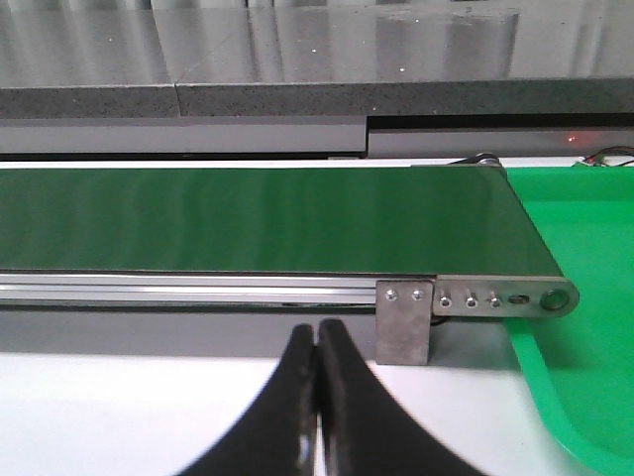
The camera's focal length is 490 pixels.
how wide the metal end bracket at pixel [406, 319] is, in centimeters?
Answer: 3.3cm
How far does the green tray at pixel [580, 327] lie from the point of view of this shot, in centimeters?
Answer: 34.0cm
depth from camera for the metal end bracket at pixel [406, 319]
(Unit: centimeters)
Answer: 30.1cm
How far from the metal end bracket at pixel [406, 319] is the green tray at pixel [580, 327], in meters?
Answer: 0.133m
